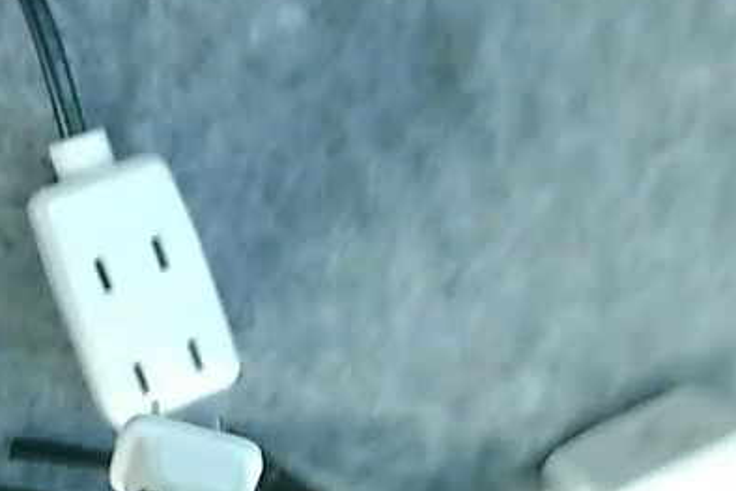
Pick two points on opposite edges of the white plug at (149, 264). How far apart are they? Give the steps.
Physical span ≈ 3.1 cm
Edge pixels: (54, 297), (201, 247)
Apparent span = sqrt((201 - 54)^2 + (297 - 247)^2) = 155 px
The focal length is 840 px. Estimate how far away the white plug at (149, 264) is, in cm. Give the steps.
Distance = focal length * physical span / apparent span = 840 * 3.1 / 155 = 16.8 cm
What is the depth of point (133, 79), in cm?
17.9
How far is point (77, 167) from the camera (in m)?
0.167
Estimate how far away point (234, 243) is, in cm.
19.2
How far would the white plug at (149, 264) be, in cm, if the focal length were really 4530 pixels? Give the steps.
Distance = focal length * physical span / apparent span = 4530 * 3.1 / 155 = 90.6 cm
